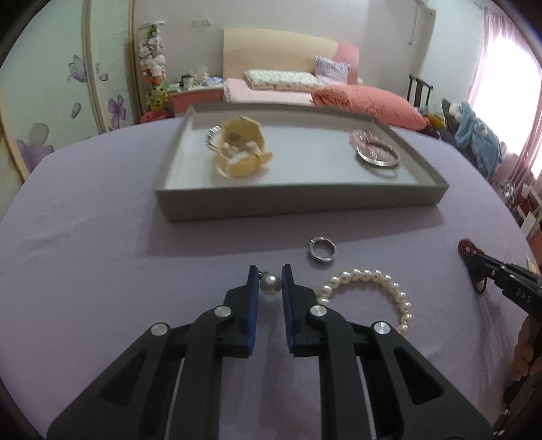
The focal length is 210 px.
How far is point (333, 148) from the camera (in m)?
0.270
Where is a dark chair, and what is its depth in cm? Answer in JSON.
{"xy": [418, 90], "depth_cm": 165.5}
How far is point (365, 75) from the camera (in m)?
1.878
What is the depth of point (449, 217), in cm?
20.7
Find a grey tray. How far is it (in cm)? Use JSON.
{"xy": [298, 200], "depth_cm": 16.6}
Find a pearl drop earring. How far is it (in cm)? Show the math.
Position in the image: (270, 284)
Endpoints: (270, 273), (270, 295)
Apparent span = 295 − 273 = 22 px
True span ≈ 1.3 cm
Distance from the camera = focal length × true span ÷ apparent span = 210 × 1.3 ÷ 22 = 12.4 cm
